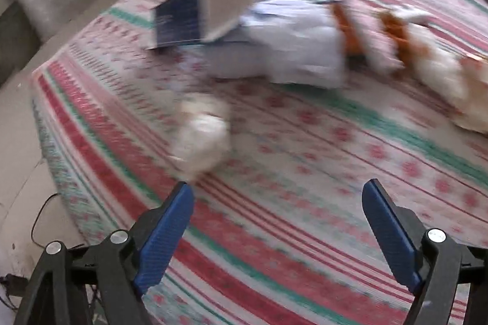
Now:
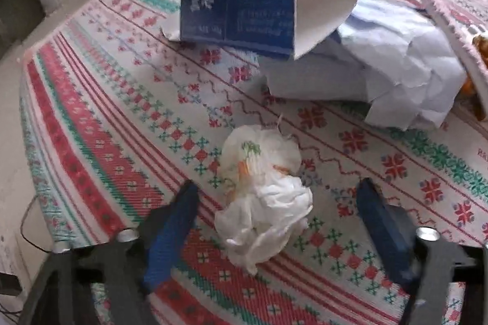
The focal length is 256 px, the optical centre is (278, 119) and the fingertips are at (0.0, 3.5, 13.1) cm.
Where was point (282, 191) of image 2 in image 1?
[204, 121]
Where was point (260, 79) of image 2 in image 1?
[212, 69]
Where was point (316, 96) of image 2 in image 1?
[243, 73]
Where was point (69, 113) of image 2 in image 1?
[77, 108]
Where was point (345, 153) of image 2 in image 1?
[268, 110]
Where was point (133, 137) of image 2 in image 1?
[125, 117]
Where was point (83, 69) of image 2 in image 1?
[86, 76]
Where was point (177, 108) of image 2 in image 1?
[154, 94]
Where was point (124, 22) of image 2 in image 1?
[115, 40]
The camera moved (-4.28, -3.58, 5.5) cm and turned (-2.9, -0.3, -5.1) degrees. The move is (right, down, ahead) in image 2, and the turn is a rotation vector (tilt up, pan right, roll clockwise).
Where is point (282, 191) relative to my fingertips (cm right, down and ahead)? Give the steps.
In image 1: (204, 121)
Lens distortion: small
With the camera's turn undone = (204, 121) rotated by (2.9, 0.3, 5.1) degrees = (206, 102)
Disparity in y = 102 - 191 = -89 px
Pixels from centre = 102 - 119 = -17 px
Depth = (focal length * move down - pixels from centre * move ahead) / disparity = (256 * (-3.58) - (-17) * 5.5) / (-89) = (-916.48 - (-93.5)) / (-89) = -822.98 / (-89) = 9.2 cm
Right of the camera = (x - centre x) * depth / focal length = (282 - 278) * 9.2 / 256 = 0.1 cm
Down from the camera = (y - centre y) * depth / focal length = (191 - 119) * 9.2 / 256 = 2.6 cm
From the fingertips = (right, down, depth) - fingertips = (0.1, 2.6, 9.2) - (0.0, 3.5, 13.1) = (0.1, -0.9, -3.9) cm
Between the fingers? maybe
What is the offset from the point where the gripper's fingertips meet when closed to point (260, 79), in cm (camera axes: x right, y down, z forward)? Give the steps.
In image 1: (212, 69)
Lens distortion: too large to triangulate
Depth ~ 16.6 cm
Right of the camera = (x - centre x) * depth / focal length = (260 - 278) * 16.6 / 256 = -1.2 cm
Down from the camera = (y - centre y) * depth / focal length = (79 - 119) * 16.6 / 256 = -2.6 cm
From the fingertips = (right, down, depth) - fingertips = (-1.2, -2.6, 16.6) - (0.0, 3.5, 13.1) = (-1.2, -6.1, 3.5) cm
Between the fingers? no
